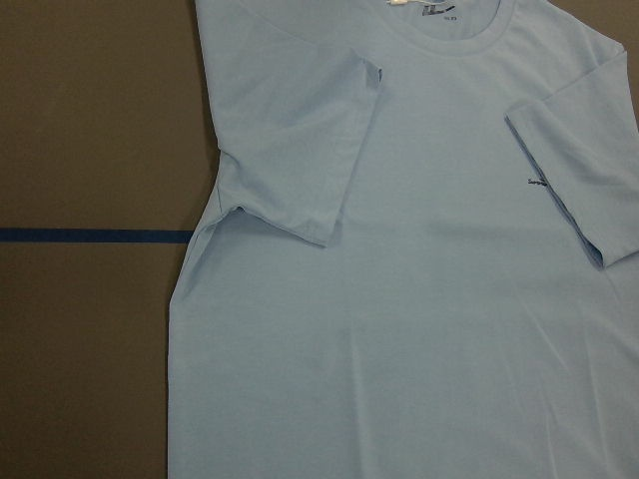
Prompt: For this image, determine the depth of the surface at (51, 265). No need to be exact. Answer in a sentence.
Response: The photo places the surface at (51, 265) at a depth of 326 mm.

Prompt: In this picture, how far from the camera is the surface at (206, 394)? No need to be exact. Answer in a sentence.
Response: Looking through the camera, the surface at (206, 394) is about 333 mm away.

Prompt: From the camera, how far is the surface at (223, 309)? No need to be exact. Answer in a sentence.
Response: The camera sees the surface at (223, 309) at a depth of 350 mm.

Prompt: Depth estimate for the surface at (460, 270), please. No need to be exact. Answer in a sentence.
Response: In this image, the depth of the surface at (460, 270) is roughly 414 mm.

Prompt: the depth at the surface at (448, 352)? No need to be exact. Answer in a sentence.
Response: The photo places the surface at (448, 352) at a depth of 392 mm.

Prompt: Estimate depth: the surface at (314, 38). No need to be exact. Answer in a sentence.
Response: Along the camera's viewing axis, the surface at (314, 38) is 433 mm out.

Prompt: Guess how far the surface at (624, 383) is from the lens. No need to be exact. Answer in a sentence.
Response: The distance between the lens and the surface at (624, 383) is 434 mm.

